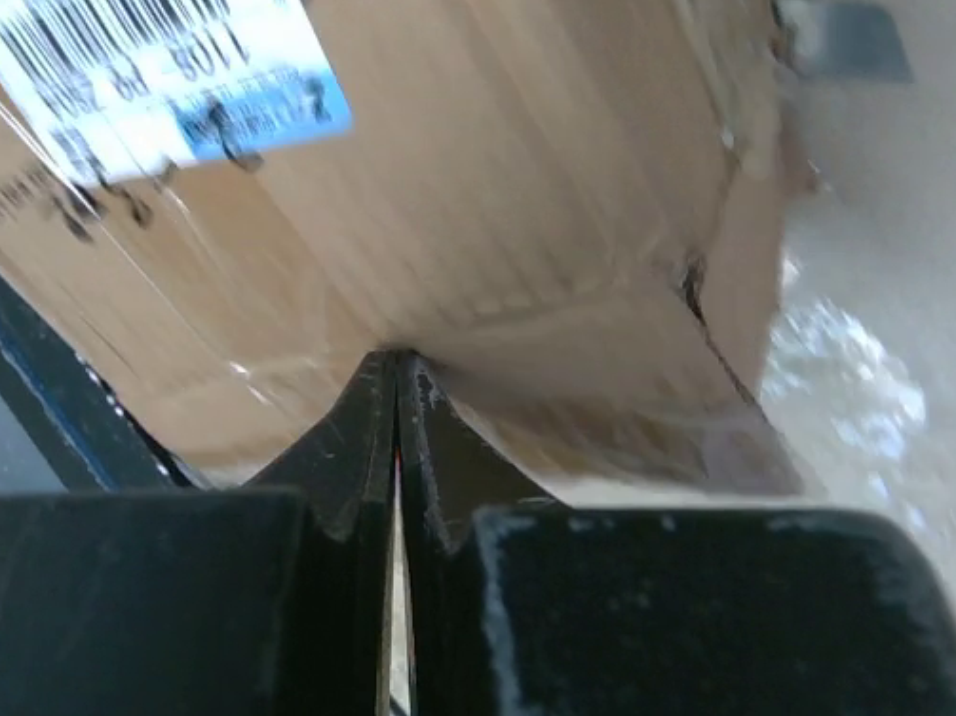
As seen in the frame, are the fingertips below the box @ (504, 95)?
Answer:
yes
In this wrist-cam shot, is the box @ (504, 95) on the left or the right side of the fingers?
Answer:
right
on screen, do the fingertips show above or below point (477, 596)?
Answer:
above
